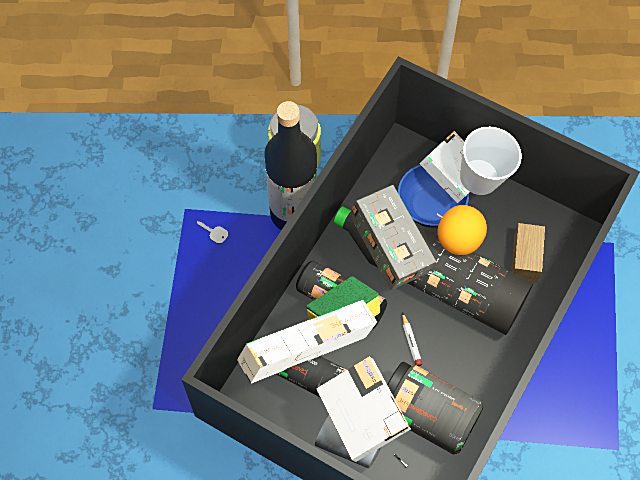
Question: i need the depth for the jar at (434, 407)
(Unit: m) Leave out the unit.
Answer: 1.54

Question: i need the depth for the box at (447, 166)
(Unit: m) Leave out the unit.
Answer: 1.71

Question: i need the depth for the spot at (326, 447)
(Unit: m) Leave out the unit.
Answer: 1.56

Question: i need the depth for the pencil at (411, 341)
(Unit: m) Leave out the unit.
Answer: 1.66

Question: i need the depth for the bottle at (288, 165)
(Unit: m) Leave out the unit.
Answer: 1.58

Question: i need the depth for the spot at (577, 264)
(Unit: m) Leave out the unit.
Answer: 1.73

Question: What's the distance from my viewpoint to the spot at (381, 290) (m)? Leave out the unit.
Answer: 1.71

